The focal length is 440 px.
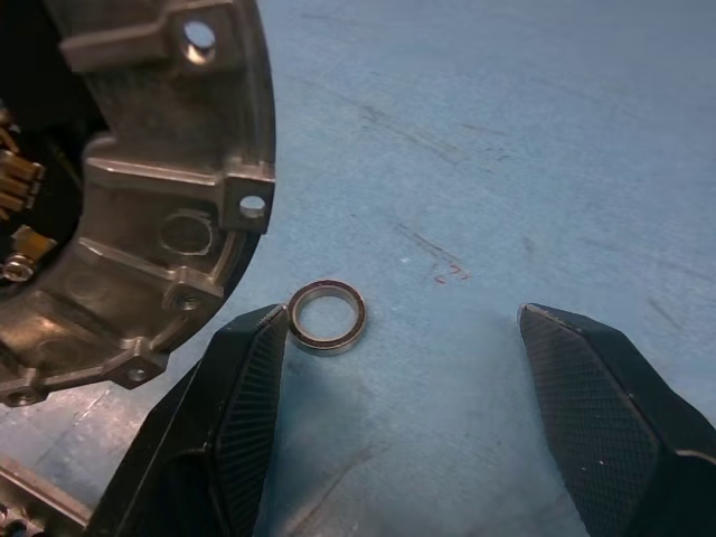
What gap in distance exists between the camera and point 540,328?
0.096 m

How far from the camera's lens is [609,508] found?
0.225ft

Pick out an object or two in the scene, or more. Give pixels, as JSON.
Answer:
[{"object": "thin black ring", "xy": [327, 314]}]

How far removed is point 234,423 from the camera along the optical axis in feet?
0.225

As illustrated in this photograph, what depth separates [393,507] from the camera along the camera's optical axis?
0.092m

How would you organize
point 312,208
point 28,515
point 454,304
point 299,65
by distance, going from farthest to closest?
point 299,65 > point 312,208 > point 454,304 > point 28,515

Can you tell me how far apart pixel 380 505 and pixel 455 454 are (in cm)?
2.0

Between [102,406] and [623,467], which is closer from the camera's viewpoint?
[623,467]

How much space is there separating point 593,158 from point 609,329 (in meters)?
0.107

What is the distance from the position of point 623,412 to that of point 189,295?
0.225ft

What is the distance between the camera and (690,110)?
0.184 metres

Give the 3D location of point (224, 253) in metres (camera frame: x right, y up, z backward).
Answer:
(-0.019, 0.002, -0.067)

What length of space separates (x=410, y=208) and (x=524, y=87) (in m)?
0.095

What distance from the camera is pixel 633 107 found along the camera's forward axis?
0.185m

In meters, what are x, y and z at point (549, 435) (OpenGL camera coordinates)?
(0.041, -0.035, -0.091)

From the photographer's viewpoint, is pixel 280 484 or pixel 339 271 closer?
pixel 280 484

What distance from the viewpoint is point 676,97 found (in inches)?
7.45

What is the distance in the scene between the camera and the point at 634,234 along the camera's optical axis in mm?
140
